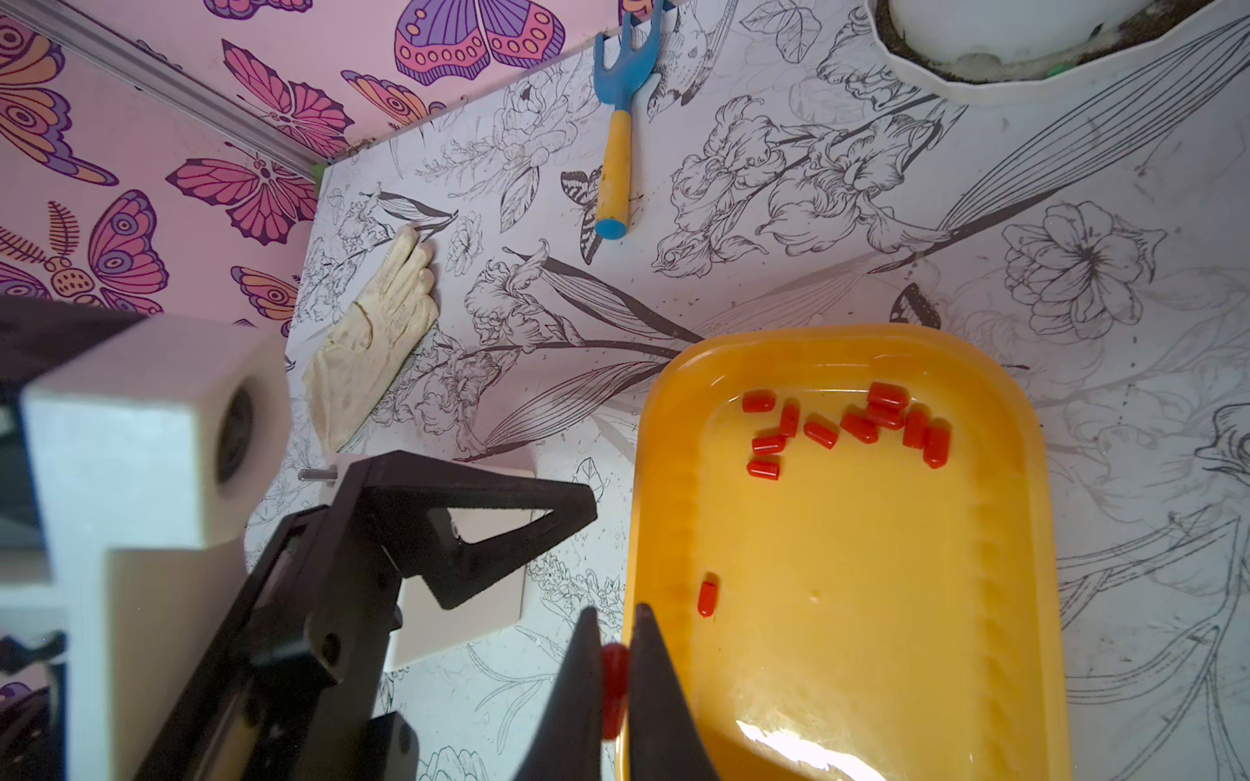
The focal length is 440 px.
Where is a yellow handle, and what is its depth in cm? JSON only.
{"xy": [614, 185], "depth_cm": 34.0}
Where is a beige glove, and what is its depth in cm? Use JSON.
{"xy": [392, 313], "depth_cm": 48.9}
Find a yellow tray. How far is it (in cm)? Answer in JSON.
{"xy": [874, 660], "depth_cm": 22.2}
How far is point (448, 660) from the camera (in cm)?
37.0
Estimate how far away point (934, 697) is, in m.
0.208
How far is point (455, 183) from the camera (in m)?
0.488
